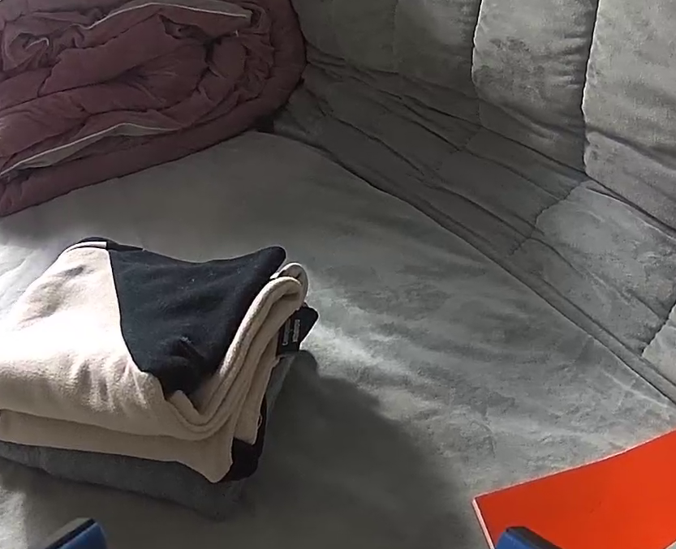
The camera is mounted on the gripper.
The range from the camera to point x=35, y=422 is 0.304 m.
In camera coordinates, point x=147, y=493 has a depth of 0.311 m.
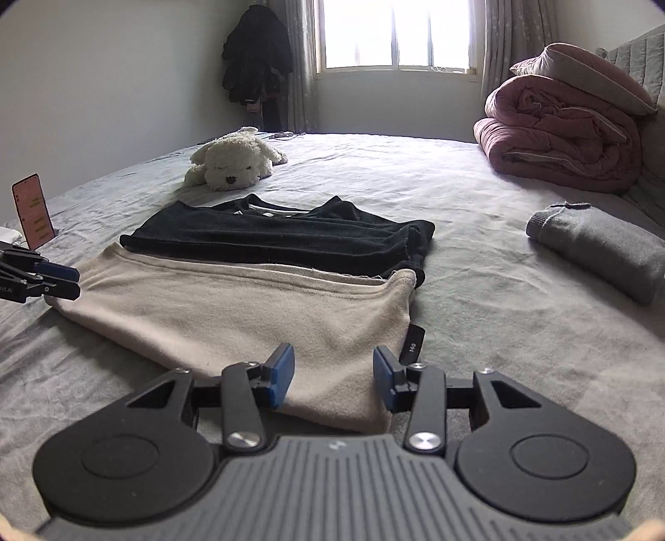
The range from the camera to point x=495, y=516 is 0.034 m.
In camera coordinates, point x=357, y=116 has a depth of 2.356 m.
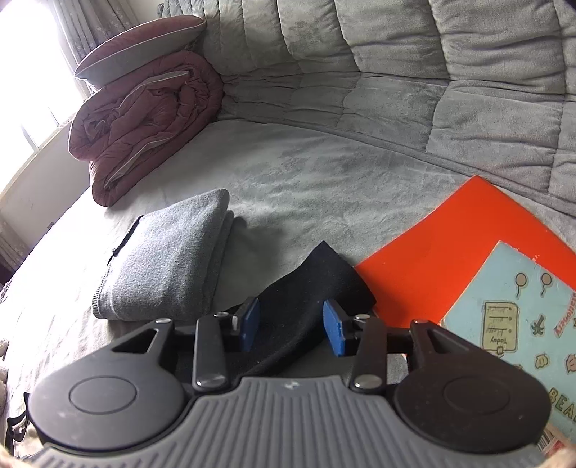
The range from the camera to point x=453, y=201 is 0.201 m.
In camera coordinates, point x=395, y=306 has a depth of 0.172 m.
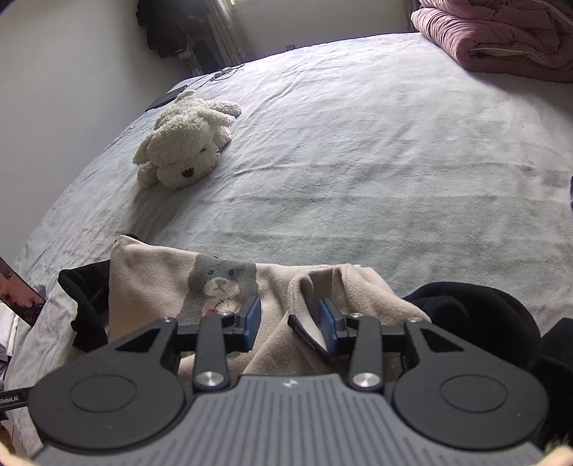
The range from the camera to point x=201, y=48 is 1.894 m.
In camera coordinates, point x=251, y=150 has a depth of 0.428 m.
